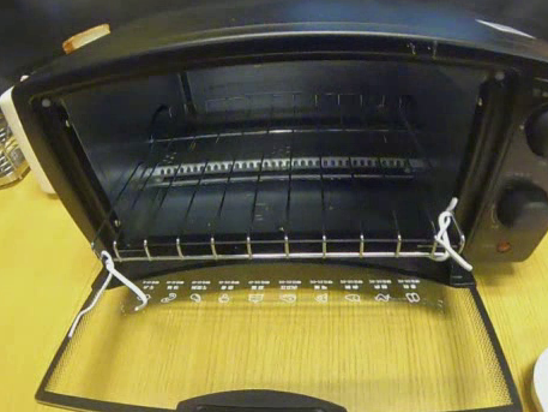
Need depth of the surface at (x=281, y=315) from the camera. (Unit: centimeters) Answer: Somewhere near 26.0 centimeters.
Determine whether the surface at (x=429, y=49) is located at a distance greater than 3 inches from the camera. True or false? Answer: True.
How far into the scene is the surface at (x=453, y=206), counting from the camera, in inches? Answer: About 9.1 inches from the camera.
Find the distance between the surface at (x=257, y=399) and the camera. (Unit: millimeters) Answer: Somewhere near 165 millimeters.
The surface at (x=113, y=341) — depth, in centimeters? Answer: Looks like 24.7 centimeters.
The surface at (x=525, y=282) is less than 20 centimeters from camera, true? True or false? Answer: False.
